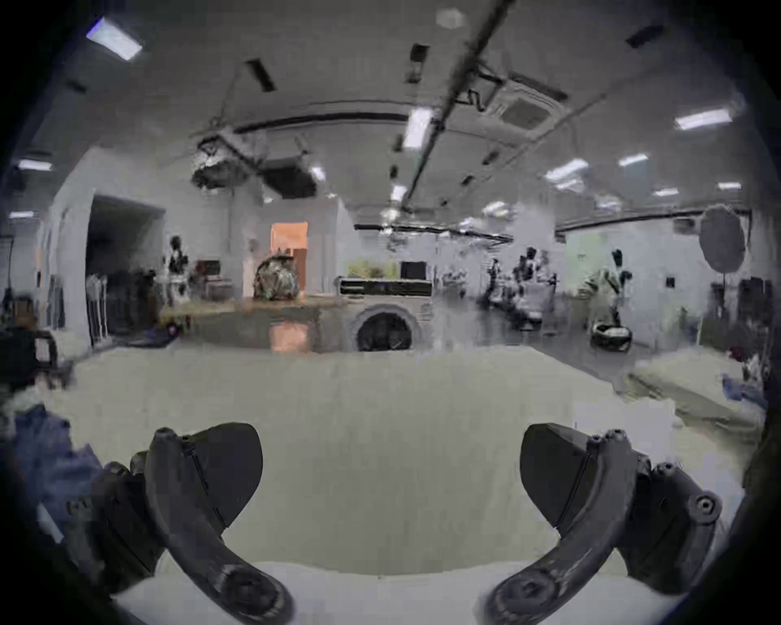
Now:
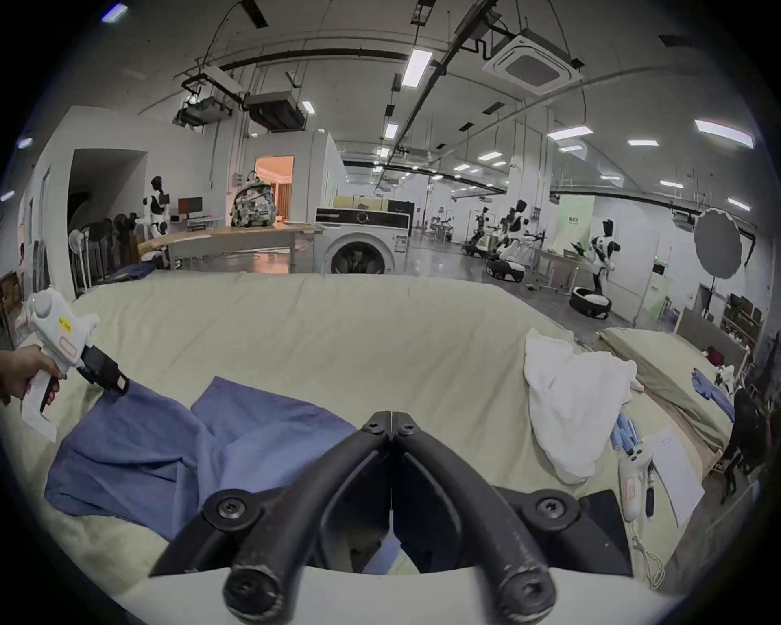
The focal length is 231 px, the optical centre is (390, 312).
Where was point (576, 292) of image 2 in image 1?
[596, 329]
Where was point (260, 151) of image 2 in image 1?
[274, 216]
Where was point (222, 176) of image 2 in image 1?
[239, 240]
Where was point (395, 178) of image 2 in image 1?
[404, 238]
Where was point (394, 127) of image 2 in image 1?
[400, 189]
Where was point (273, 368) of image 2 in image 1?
[333, 477]
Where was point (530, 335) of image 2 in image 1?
[576, 403]
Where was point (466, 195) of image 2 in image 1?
[474, 248]
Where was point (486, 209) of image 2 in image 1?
[496, 260]
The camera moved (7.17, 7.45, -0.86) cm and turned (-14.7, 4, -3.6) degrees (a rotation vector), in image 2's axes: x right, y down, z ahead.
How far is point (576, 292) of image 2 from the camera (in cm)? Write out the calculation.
Match in image 1: (596, 329)
Lens distortion: too large to triangulate
Depth by eye ≈ 294.8 cm
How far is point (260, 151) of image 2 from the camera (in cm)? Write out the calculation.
Match in image 1: (274, 216)
Lens distortion: too large to triangulate
Depth by eye ≈ 462.2 cm
